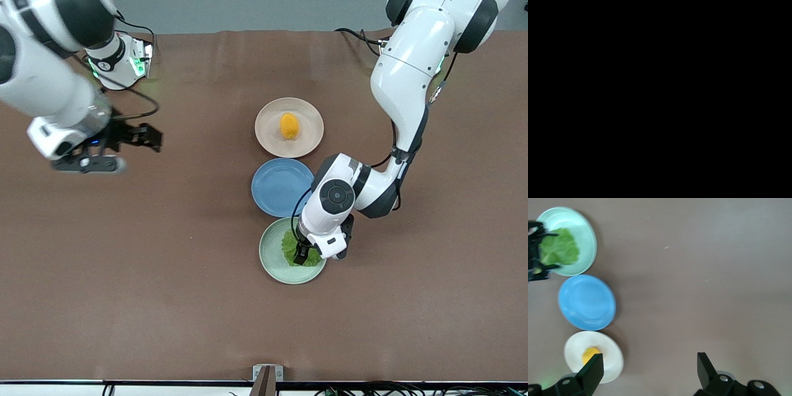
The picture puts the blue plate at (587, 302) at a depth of 21.8 inches.
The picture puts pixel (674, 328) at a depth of 21.9 inches.
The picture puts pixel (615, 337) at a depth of 23.5 inches.
